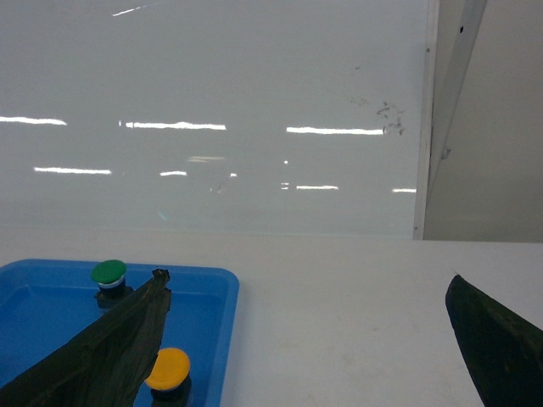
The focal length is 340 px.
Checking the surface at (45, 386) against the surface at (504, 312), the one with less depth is the surface at (45, 386).
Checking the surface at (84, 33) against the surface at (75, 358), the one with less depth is the surface at (75, 358).
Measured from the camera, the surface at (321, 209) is 0.628m away.
